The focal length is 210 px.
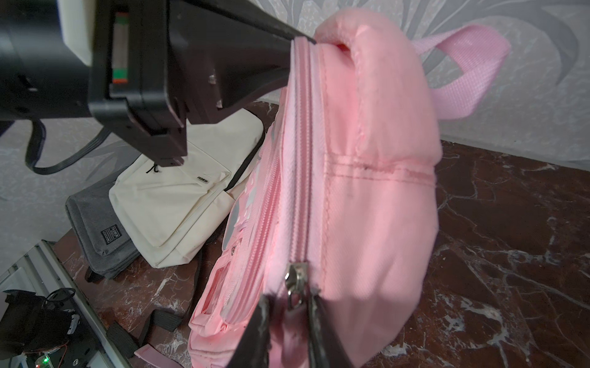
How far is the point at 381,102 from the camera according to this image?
3.34 inches

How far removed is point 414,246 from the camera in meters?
0.089

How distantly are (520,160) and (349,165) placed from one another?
583 mm

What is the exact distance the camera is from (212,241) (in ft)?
1.571

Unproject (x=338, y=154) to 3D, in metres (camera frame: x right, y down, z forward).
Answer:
(0.021, -0.012, 0.087)

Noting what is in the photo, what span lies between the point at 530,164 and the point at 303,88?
593mm

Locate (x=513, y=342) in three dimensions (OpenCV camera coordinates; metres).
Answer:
(0.323, 0.209, 0.296)

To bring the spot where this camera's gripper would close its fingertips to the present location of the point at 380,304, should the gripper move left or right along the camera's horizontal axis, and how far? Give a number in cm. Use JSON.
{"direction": "right", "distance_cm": 3.9}

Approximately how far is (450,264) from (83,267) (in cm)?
81.8

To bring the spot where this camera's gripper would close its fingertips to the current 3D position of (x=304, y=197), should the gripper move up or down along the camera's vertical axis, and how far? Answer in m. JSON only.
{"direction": "up", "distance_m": 0.046}

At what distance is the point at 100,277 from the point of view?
0.488 metres

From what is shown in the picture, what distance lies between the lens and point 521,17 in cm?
33.6

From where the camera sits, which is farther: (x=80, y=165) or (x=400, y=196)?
(x=80, y=165)

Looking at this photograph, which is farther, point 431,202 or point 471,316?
point 471,316

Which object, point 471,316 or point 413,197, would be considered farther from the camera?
point 471,316

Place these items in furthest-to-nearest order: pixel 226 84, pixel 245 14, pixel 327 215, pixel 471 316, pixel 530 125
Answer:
1. pixel 530 125
2. pixel 471 316
3. pixel 226 84
4. pixel 245 14
5. pixel 327 215

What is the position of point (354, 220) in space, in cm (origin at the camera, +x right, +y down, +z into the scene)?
(2.7, 1.3, 8.5)

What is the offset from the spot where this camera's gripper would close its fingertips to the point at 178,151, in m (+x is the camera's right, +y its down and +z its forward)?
(-0.060, -0.068, 0.016)

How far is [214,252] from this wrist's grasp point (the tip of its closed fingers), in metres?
0.416

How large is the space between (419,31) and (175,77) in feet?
1.683

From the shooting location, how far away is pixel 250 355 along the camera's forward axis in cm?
5.4

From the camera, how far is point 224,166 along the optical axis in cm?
51.8

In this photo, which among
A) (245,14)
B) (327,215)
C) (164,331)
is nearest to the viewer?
(327,215)

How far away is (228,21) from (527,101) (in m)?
0.589

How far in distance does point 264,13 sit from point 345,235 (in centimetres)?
11.3

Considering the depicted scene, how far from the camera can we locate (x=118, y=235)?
0.500m

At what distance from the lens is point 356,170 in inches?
3.40
